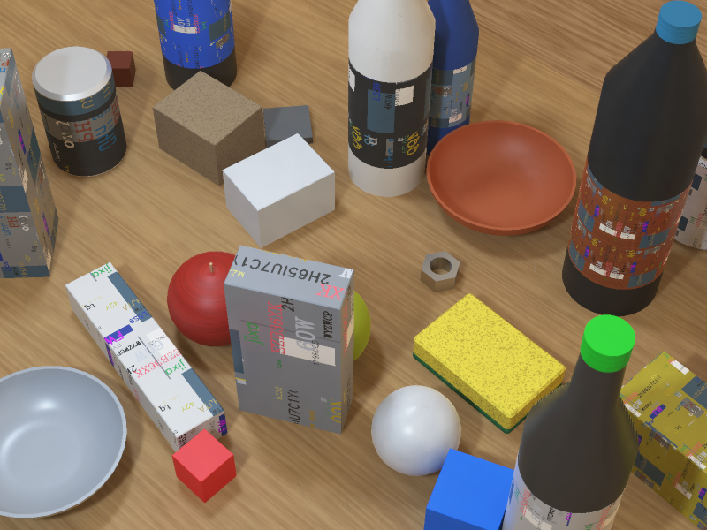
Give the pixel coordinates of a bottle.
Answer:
(639, 168)

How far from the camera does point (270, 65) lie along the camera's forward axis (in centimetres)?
132.0

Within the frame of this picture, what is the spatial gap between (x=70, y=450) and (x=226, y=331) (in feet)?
0.53

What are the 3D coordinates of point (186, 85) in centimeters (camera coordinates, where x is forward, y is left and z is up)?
(121.6, 16.4, 17.7)

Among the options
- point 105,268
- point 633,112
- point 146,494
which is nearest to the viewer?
point 633,112

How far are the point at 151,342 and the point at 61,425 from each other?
3.99 inches

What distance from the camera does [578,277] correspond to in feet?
3.61

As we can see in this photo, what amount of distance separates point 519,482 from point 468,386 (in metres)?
0.19

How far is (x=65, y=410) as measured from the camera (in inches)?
40.96

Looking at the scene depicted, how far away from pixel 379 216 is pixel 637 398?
1.078 feet

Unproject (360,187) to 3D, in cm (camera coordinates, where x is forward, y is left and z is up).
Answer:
(120.8, -0.6, 7.6)

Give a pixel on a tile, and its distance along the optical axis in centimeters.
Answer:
(287, 124), 125.2 centimeters

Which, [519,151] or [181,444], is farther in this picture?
[519,151]

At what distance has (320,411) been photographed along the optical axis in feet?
3.33

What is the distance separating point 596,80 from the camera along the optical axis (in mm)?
2627

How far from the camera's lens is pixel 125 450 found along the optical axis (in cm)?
102.5

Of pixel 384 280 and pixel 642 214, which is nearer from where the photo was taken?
pixel 642 214

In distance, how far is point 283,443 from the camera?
103.0 cm

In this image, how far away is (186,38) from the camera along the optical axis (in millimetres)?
1227
